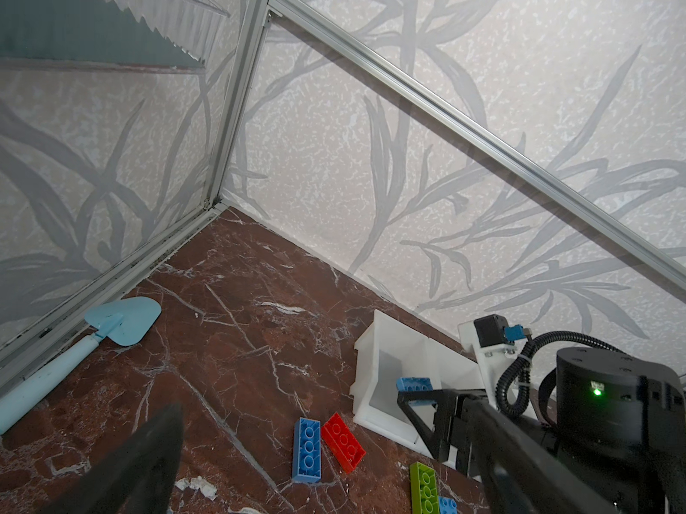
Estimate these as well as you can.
[request] Tell me how far into the scene the surface at <583, 365> sits, measured from the camera. Answer in a sentence.
[reply] The surface at <583, 365> has a depth from the camera of 23.2 cm.
[request] What's the camera depth reading for the surface at <223, 55>? Answer in a sentence.
[reply] In camera coordinates, the surface at <223, 55> has a depth of 48.8 cm.
[request] Tell me: the surface at <417, 483> or the surface at <111, 118>, which is nearer the camera? Answer in a sentence.
[reply] For the surface at <417, 483> versus the surface at <111, 118>, closer to the camera is the surface at <111, 118>.
[request] Can you estimate how far the surface at <297, 97> is from the surface at <111, 118>? Answer in a sentence.
[reply] The 3D distance between the surface at <111, 118> and the surface at <297, 97> comes to 33.5 cm.
[request] Is the surface at <92, 410> or is the surface at <297, 97> the farther one from the camera? Answer in a sentence.
[reply] Of the surface at <92, 410> and the surface at <297, 97>, the one with the larger depth is the surface at <297, 97>.
[request] I'd like the distance from the camera to the surface at <460, 143>. Answer in a sentence.
[reply] The surface at <460, 143> is at a depth of 57.7 cm.
[request] Length of the straight line joining the surface at <460, 143> and the surface at <92, 410>? Answer in a sentence.
[reply] The surface at <460, 143> and the surface at <92, 410> sit about 68.2 cm from each other.
